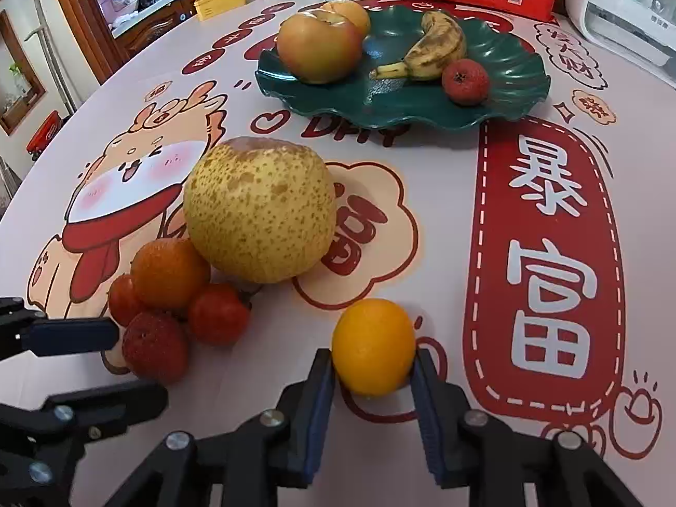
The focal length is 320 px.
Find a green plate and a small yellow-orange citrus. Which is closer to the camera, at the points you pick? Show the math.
Green plate: at (516, 90), depth ≈ 18.7 cm
Small yellow-orange citrus: at (373, 345), depth ≈ 10.6 cm
Depths: 10.6 < 18.7
Closer: small yellow-orange citrus
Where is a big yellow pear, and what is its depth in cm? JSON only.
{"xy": [262, 208], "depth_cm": 10.3}
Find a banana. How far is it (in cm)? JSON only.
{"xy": [435, 48], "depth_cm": 18.4}
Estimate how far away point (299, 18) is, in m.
0.171
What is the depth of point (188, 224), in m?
0.114
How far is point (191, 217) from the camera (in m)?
0.109
